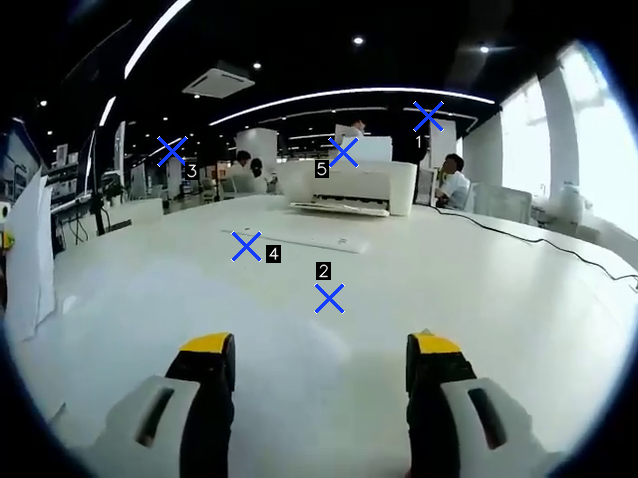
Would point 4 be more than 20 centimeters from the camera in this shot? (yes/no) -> yes
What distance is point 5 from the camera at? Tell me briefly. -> 82.2 centimeters.
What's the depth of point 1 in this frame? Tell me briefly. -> Looks like 420.3 centimeters.
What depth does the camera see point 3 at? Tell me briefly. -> It's about 416.8 centimeters away.
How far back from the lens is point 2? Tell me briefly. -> 18.4 centimeters or so.
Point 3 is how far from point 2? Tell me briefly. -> I'd say 611.2 centimeters.
